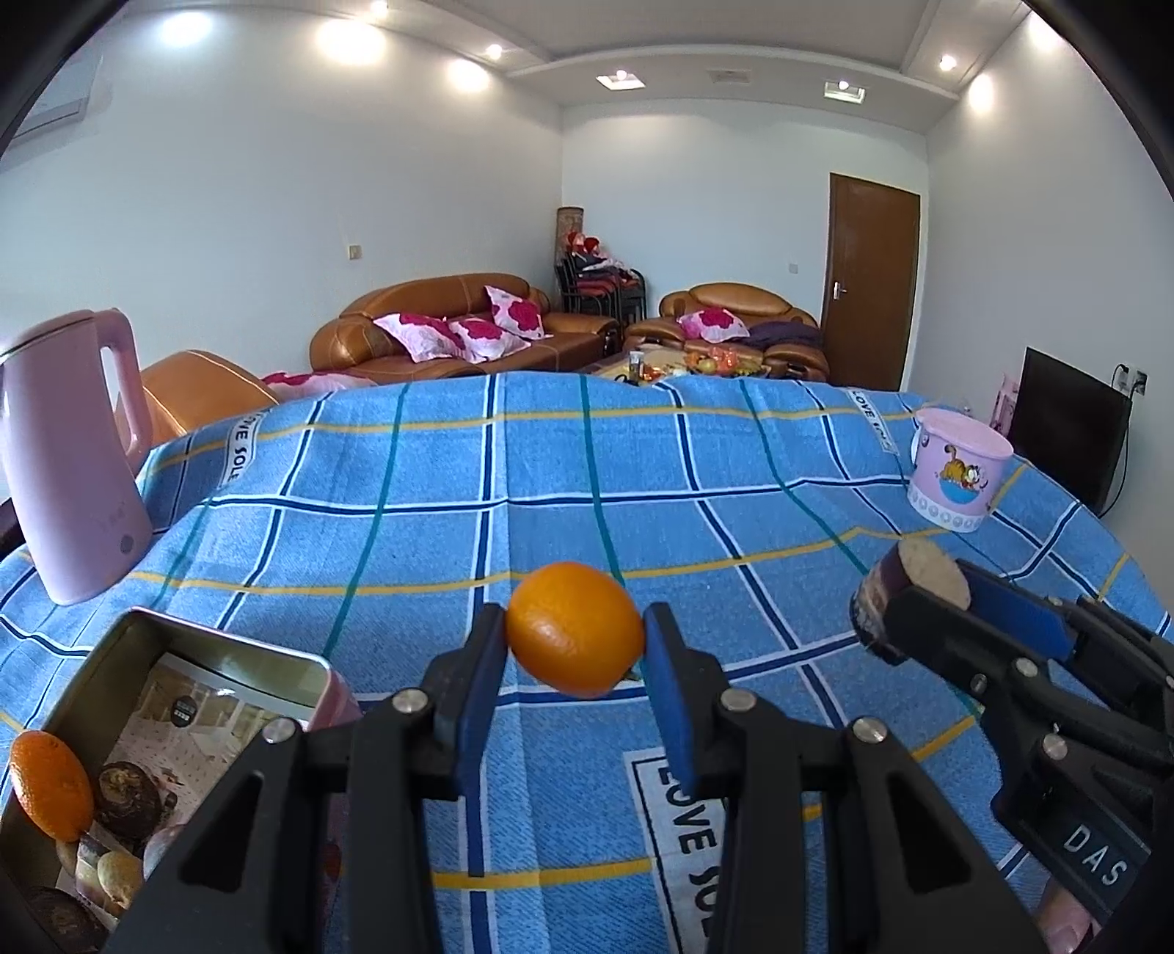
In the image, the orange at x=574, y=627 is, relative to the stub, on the left.
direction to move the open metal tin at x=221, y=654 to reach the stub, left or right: right
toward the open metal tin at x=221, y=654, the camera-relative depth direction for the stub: farther
